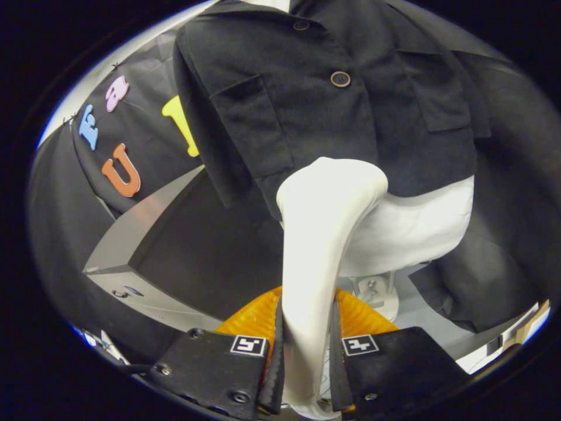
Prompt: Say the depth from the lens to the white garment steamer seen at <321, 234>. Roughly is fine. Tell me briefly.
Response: It's 5 in away.

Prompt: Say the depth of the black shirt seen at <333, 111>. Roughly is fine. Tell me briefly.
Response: It's 7 in away.

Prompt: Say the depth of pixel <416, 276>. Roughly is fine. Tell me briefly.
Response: It's 31 in away.

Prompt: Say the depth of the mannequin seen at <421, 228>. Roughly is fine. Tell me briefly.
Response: It's 8 in away.

